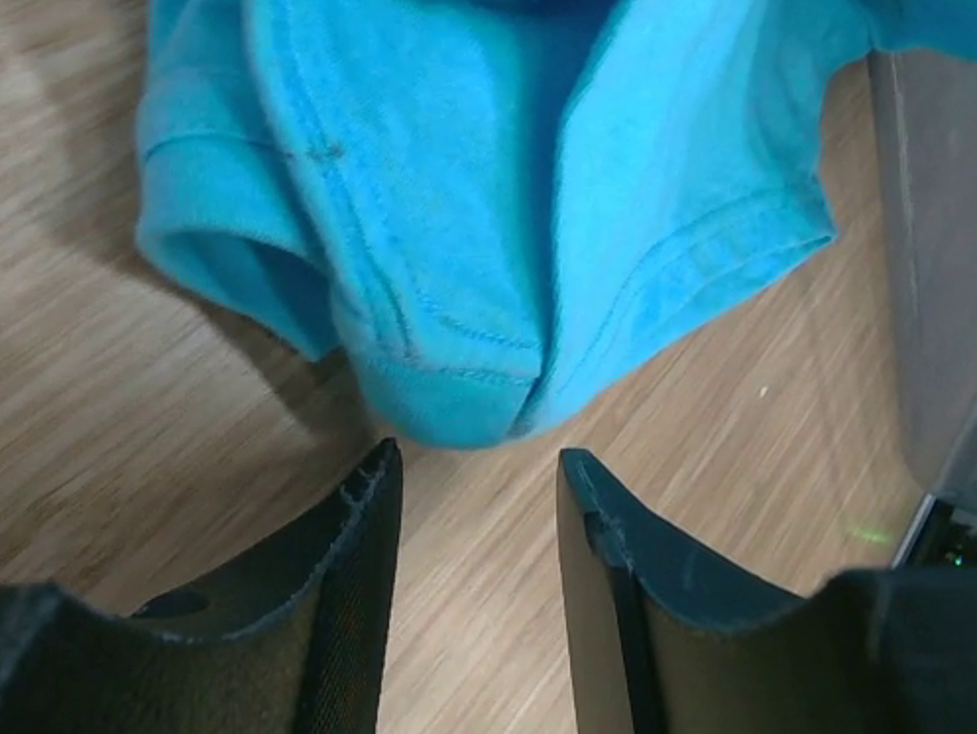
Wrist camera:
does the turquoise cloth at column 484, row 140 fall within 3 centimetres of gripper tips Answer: Nope
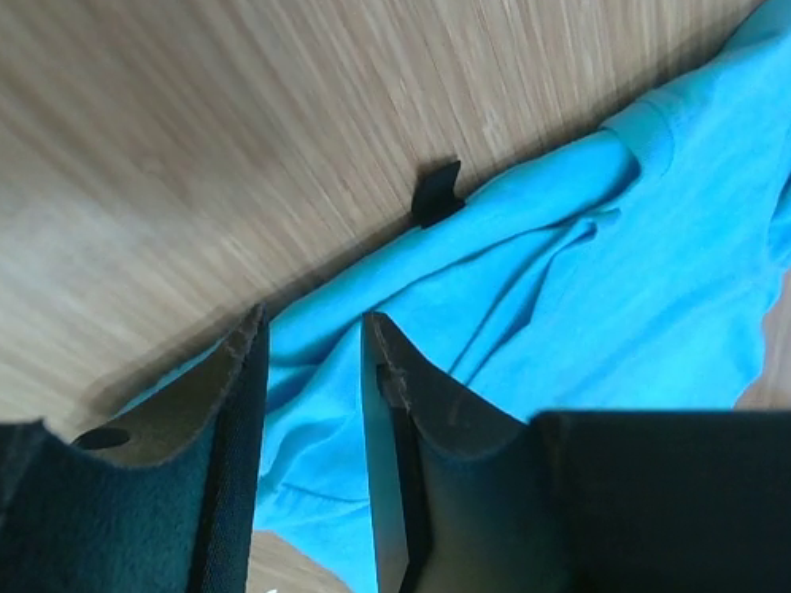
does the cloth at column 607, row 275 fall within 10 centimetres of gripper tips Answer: Nope
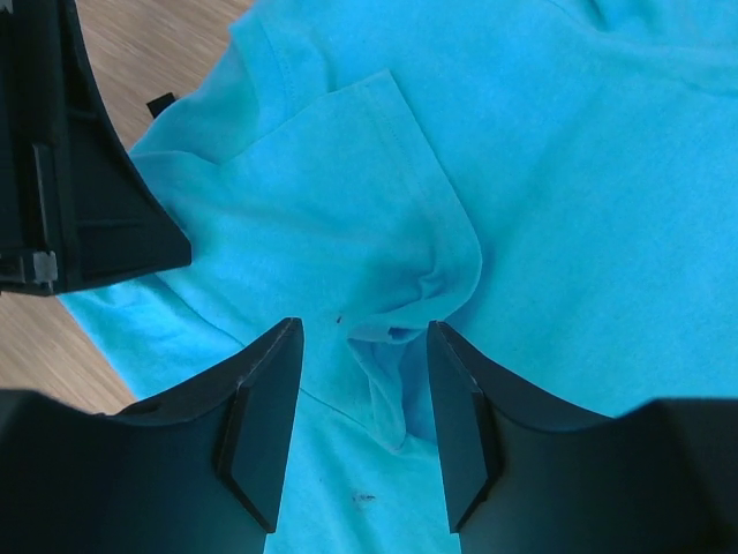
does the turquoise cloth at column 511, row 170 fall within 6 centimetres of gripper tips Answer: Nope
